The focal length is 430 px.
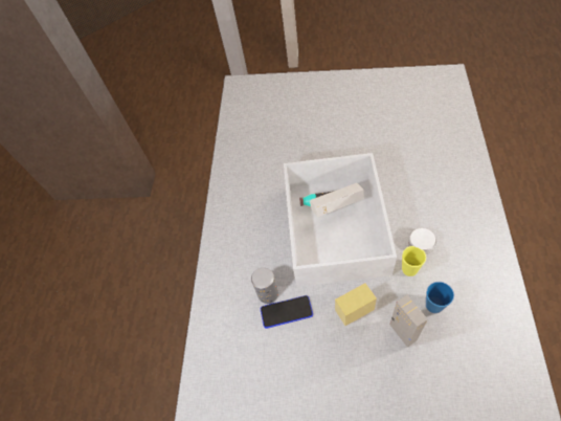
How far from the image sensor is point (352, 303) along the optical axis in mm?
1169

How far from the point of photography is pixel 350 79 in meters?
1.83

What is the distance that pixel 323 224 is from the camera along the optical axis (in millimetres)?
1431

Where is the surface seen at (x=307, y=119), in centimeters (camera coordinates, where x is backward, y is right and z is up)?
(-172.5, 10.8, 35.6)

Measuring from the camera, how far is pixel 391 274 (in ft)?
4.24

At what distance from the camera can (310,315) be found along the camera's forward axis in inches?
49.03

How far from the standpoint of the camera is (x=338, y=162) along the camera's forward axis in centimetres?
144.8

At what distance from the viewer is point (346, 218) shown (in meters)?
1.43

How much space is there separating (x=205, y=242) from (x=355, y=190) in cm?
52.9

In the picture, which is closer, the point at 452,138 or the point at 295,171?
the point at 295,171

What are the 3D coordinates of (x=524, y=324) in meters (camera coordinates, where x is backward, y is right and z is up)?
(-1.157, 0.706, -0.326)

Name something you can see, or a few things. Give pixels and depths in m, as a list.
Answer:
- can (265, 285): 1.196 m
- cup (412, 259): 1.292 m

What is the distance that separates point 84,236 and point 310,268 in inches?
64.76

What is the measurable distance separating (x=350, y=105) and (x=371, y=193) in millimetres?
448

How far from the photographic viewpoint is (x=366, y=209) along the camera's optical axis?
1.44m

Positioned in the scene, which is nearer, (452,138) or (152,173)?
(452,138)

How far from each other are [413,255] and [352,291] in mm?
243

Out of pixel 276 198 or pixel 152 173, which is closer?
pixel 276 198
